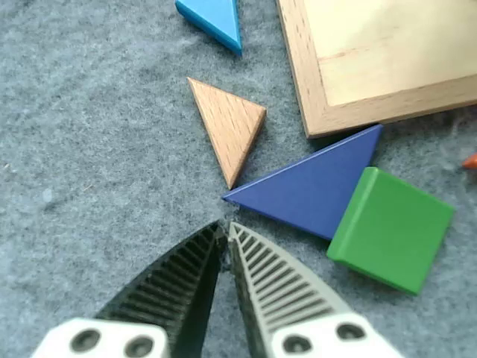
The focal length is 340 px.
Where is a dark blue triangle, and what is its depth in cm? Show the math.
Location: (313, 187)
Edges: (301, 160), (334, 232)
Apparent size = √((334 - 301)² + (232 - 160)²) = 79 px
Actual size ≈ 2.9 cm
Depth = focal length × actual size / apparent size = 340 × 2.9 / 79 = 12.5 cm
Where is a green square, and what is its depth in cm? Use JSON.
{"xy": [391, 227], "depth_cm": 11.8}
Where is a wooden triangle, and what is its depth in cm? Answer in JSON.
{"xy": [229, 127], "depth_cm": 13.2}
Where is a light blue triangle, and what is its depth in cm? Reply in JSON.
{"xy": [212, 18], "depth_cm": 13.6}
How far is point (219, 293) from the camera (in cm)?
13.6
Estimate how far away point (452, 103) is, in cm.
12.4
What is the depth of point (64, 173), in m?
0.144
